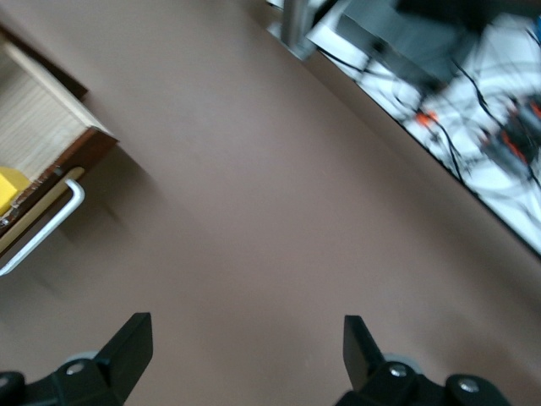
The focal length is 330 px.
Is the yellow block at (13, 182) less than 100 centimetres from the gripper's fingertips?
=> yes
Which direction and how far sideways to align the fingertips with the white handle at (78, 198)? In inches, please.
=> 9.9 inches to the left
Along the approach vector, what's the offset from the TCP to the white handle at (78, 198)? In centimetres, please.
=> 28.8 centimetres
